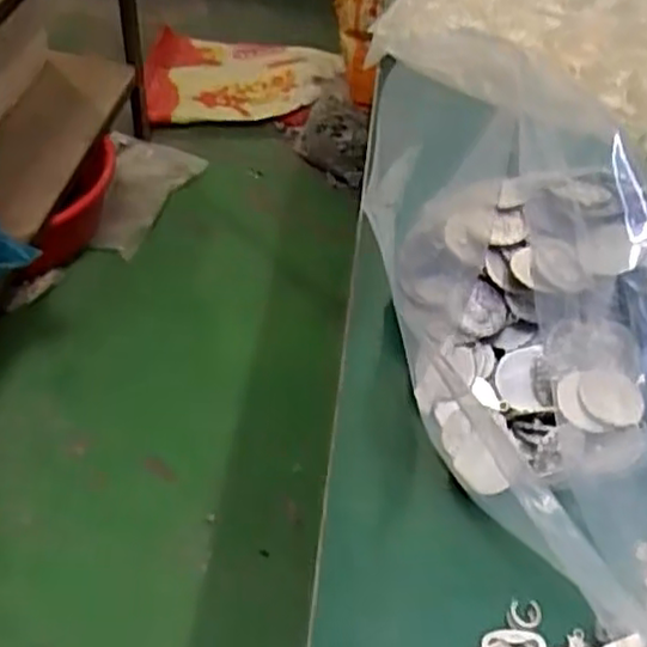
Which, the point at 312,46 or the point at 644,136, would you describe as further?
the point at 312,46

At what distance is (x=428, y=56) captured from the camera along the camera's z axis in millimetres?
732

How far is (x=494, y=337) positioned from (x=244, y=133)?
142.7cm

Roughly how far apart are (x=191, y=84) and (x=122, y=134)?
0.264 meters

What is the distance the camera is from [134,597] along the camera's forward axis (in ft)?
3.807

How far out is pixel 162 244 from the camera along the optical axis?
161.9cm

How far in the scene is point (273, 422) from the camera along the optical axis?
1316mm

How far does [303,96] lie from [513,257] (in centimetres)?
141.9

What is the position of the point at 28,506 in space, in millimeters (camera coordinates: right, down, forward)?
(-449, 276, 1243)

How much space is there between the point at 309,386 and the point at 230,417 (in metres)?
0.140

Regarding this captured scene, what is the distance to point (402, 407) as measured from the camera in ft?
1.680

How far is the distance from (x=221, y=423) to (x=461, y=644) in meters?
0.961

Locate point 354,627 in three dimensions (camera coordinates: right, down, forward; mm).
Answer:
(16, 155, 424)

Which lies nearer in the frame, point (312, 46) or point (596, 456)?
point (596, 456)

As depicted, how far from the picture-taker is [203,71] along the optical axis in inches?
77.57

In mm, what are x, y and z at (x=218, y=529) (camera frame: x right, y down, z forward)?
(-156, 302, 1213)

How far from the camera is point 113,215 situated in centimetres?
165.3

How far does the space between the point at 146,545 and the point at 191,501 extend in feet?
0.300

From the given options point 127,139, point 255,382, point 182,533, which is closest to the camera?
point 182,533

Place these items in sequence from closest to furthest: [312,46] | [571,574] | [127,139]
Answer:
[571,574] < [127,139] < [312,46]

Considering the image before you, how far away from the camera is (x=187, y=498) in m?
1.250

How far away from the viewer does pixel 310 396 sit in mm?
1329
